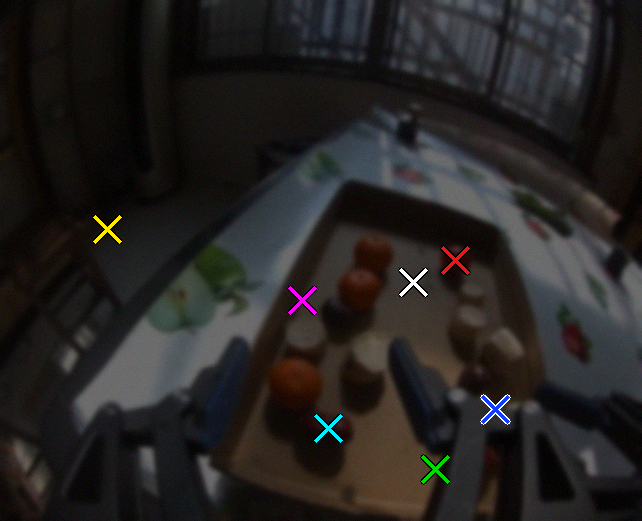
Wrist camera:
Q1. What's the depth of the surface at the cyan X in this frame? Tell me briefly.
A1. 124 millimetres from the camera.

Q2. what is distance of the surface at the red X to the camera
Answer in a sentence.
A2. That's 241 millimetres.

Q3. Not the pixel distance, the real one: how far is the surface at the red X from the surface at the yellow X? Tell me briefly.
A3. Straight line: 1906 millimetres.

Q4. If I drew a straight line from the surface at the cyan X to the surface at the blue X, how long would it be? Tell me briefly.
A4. roughly 90 millimetres

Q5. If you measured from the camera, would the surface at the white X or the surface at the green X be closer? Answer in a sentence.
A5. The surface at the green X is closer.

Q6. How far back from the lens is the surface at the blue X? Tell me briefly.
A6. 66 millimetres.

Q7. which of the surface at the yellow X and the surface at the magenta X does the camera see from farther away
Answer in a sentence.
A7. It would be the surface at the yellow X.

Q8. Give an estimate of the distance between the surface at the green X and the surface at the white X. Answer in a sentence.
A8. My estimate is 164 millimetres.

